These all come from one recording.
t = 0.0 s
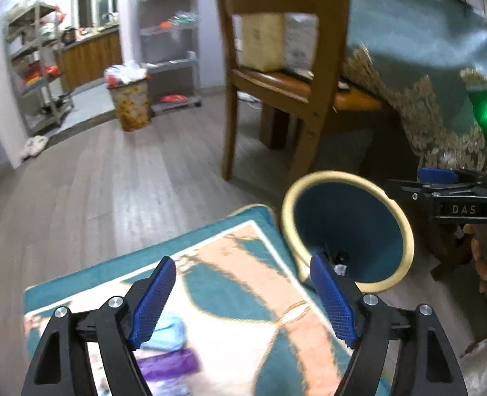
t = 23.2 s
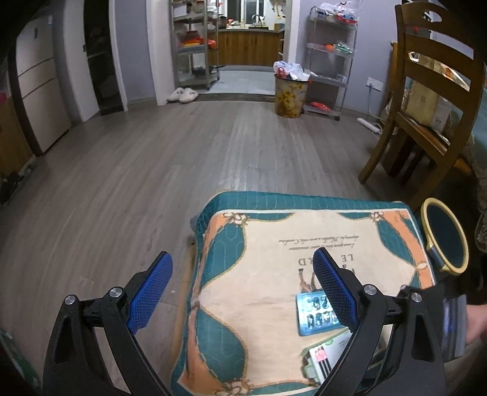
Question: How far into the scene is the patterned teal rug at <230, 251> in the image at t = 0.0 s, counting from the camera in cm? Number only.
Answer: 31.7

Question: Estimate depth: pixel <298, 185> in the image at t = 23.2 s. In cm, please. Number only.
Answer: 75.5

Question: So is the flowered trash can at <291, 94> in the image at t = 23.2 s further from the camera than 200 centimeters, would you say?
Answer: No.

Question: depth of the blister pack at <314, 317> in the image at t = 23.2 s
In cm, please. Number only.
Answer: 22.6

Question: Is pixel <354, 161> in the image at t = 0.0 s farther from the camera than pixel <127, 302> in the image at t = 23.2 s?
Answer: Yes.

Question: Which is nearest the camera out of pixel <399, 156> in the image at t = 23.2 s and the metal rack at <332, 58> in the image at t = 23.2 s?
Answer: pixel <399, 156> in the image at t = 23.2 s

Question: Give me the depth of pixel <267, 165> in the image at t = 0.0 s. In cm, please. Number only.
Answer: 85.5

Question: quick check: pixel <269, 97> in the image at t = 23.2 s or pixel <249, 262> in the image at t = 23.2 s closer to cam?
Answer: pixel <249, 262> in the image at t = 23.2 s

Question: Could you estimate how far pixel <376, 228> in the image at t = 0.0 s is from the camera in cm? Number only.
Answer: 40.1

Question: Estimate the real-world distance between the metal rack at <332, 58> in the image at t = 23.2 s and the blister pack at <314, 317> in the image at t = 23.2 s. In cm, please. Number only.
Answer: 160.1

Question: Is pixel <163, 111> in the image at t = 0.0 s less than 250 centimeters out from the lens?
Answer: Yes.

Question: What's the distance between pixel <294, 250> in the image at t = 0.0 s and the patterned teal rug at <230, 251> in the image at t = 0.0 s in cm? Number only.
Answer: 9.7

